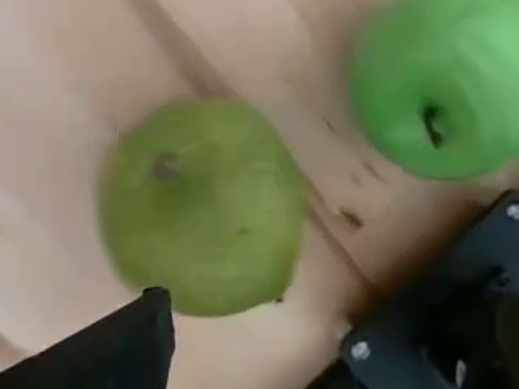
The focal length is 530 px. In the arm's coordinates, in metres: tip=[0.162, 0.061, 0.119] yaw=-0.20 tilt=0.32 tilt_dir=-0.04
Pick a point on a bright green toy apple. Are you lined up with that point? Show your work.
Bright green toy apple: pixel (458, 46)
Spot straight below the gripper: (250, 201)
Offset right in the picture ≈ 0.073 m
Offset up in the picture ≈ 0.054 m
Picture right, in the arm's axes = (cos(yaw), sin(yaw)) = (cos(-0.20), sin(-0.20)) = (0.980, -0.199)
Picture up, in the arm's axes = (-sin(yaw), cos(yaw)) = (0.199, 0.980)
Move = offset right × picture right + offset up × picture up = 0.073 × (0.980, -0.199) + 0.054 × (0.199, 0.980) = (0.082, 0.038) m
New position = tip + move = (0.162, 0.061) + (0.082, 0.038) = (0.244, 0.099) m
Length of the move = √(0.082² + 0.038²) = 0.090 m
Lined up (within 0.02 m)? 0.090 ≥ 0.02, so no
